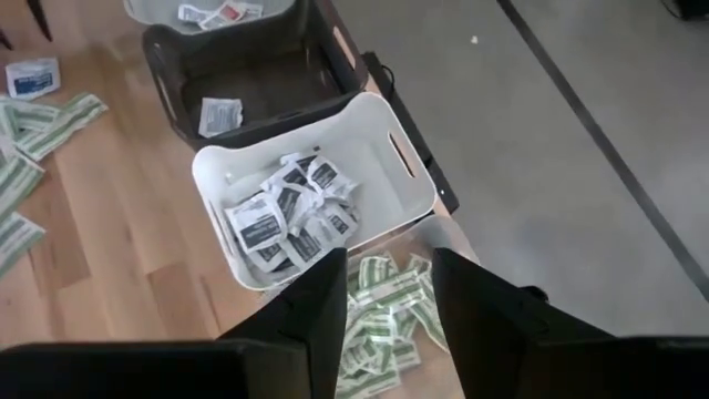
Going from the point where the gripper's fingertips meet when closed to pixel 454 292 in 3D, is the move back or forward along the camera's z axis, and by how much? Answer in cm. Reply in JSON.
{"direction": "back", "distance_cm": 2.4}

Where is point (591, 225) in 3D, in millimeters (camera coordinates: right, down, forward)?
(920, 108, 1424)

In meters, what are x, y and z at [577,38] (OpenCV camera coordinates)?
(1.072, -0.794, 1.757)

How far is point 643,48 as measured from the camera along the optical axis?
1.815 metres

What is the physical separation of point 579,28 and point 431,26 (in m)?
0.803

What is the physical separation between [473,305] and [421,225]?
27.6 centimetres

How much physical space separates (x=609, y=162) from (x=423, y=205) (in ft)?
5.180

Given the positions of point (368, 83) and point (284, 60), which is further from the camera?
point (284, 60)

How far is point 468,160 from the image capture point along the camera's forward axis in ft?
4.674

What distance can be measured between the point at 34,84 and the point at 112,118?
8.9cm

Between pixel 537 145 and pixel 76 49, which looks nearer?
pixel 76 49

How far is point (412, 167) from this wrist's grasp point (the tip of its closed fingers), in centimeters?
25.6

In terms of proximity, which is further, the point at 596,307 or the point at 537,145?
the point at 537,145

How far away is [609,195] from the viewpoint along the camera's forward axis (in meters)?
1.486

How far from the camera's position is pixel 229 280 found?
358mm

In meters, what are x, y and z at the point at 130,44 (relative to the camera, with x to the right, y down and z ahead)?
(-0.275, -0.182, 0.421)

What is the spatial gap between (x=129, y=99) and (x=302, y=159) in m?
0.209

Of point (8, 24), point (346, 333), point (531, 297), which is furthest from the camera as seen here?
point (8, 24)

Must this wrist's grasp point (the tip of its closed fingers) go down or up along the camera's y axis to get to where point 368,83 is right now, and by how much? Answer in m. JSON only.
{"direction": "up", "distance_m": 0.135}

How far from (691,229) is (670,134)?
1.514 feet

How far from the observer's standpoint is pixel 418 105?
1464mm

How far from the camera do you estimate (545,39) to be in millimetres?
1717

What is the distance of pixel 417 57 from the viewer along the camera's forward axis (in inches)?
60.85

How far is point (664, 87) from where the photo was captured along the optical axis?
175.0 centimetres

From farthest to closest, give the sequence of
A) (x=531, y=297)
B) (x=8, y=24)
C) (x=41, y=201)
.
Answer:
(x=8, y=24)
(x=41, y=201)
(x=531, y=297)

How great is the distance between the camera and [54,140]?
367mm

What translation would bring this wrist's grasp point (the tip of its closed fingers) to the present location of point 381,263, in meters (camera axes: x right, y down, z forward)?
(0.009, 0.045, 0.243)
